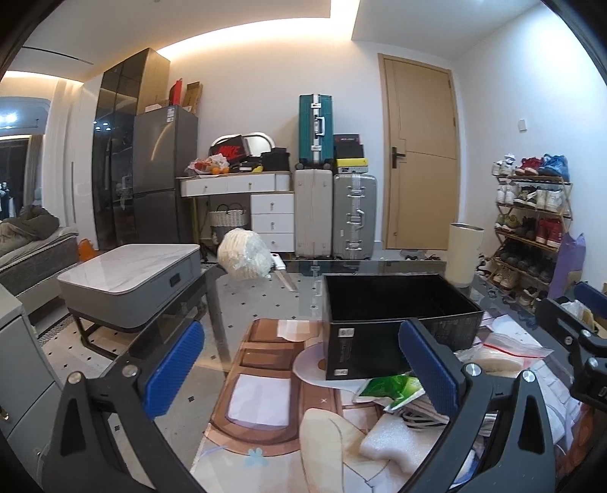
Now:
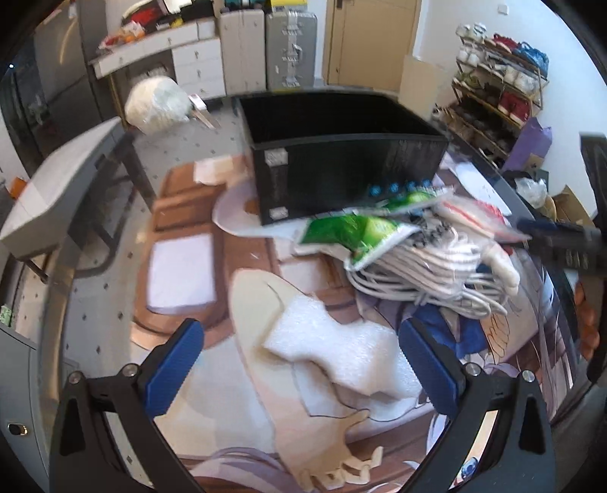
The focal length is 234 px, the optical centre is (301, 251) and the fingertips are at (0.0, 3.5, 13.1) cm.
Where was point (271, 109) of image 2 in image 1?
[347, 291]
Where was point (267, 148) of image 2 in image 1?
[341, 325]
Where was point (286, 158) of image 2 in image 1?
[352, 332]
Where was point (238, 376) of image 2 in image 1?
[297, 478]
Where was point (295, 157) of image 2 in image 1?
[359, 332]
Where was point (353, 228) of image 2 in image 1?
[397, 384]
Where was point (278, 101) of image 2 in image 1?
[352, 283]
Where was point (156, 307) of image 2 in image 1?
[234, 419]
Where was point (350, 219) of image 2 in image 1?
[397, 378]
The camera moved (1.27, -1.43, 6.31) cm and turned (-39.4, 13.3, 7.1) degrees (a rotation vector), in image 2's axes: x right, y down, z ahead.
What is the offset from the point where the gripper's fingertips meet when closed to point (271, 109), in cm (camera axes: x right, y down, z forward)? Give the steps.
Same point in image 1: (347, 291)
Lens distortion: too large to triangulate
Estimated depth: about 20.0 cm
Right of the camera: about -3.0 cm
Down from the camera: about -14.2 cm
From the fingertips = (right, down, depth) - fingertips = (-3.0, -14.2, 20.0) - (0.0, 3.5, 13.1) = (-3.0, -17.7, 6.9) cm
Between the fingers? no
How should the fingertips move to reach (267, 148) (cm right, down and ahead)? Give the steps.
Same point in image 1: (341, 325)
Lens distortion: too large to triangulate
Estimated depth: about 13.0 cm
Right of the camera: about -2.1 cm
Down from the camera: about -6.2 cm
From the fingertips = (right, down, depth) - fingertips = (-2.1, -6.2, 13.0) - (0.0, 3.5, 13.1) = (-2.1, -9.7, -0.1) cm
Between the fingers? no
